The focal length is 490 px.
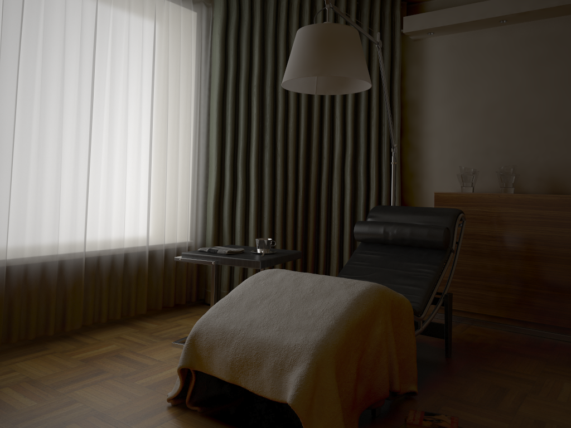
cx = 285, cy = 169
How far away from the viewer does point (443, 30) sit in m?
3.88

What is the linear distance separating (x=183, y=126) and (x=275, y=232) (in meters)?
1.05

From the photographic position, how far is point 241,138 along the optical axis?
3.73m

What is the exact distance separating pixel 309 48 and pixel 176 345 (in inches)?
69.0

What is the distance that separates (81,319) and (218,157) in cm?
144

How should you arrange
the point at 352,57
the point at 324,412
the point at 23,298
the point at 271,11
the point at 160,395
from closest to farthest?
the point at 324,412
the point at 160,395
the point at 352,57
the point at 23,298
the point at 271,11

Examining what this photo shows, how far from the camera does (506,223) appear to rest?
3.24 meters

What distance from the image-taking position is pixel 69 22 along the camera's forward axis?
290 centimetres

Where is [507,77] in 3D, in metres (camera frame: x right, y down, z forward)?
(1.67, -0.69, 3.69)

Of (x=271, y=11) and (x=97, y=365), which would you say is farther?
(x=271, y=11)

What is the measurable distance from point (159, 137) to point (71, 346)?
56.4 inches

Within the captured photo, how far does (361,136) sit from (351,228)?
73 centimetres

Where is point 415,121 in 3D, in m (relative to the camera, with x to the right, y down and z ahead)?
(1.08, -0.40, 4.10)

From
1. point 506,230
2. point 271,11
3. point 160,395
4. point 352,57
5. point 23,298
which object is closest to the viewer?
point 160,395

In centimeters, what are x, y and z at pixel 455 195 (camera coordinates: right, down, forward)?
(119, 18, 345)

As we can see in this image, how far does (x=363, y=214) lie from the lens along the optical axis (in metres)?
3.87

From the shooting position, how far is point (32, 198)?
8.90 ft

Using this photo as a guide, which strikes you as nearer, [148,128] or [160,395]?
[160,395]

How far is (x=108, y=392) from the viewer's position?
2119mm

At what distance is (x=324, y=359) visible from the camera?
65.0 inches

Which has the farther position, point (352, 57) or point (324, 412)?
point (352, 57)

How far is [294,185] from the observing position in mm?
3808

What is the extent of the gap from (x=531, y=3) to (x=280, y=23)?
179 centimetres
